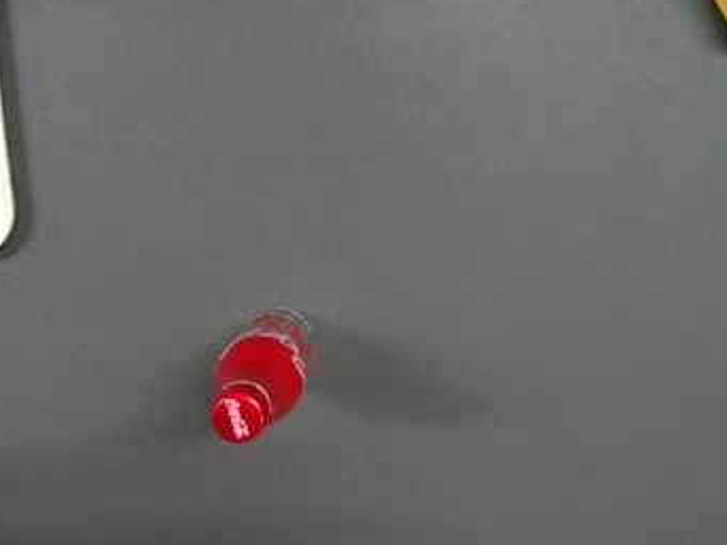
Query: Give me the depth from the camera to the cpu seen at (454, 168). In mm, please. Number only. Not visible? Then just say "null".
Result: null
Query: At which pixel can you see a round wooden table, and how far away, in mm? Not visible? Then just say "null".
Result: null
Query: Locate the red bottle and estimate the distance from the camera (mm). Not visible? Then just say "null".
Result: (257, 378), 430 millimeters
